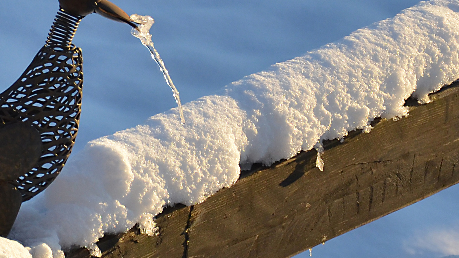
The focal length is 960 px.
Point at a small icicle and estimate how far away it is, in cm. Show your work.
Location: (155, 54)
Endpoints: (135, 13), (184, 122)
Span in the image = √((184 - 135)² + (122 - 13)²) = 120 px
True span ≈ 16.1 cm
Depth = focal length · true span / span in the image = 960 · 16.1 / 120 = 128.8 cm
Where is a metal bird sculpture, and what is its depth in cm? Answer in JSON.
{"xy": [0, 125], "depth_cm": 117.1}
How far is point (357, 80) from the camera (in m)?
1.33
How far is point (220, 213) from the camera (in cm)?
129.8
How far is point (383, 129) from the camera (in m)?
1.40
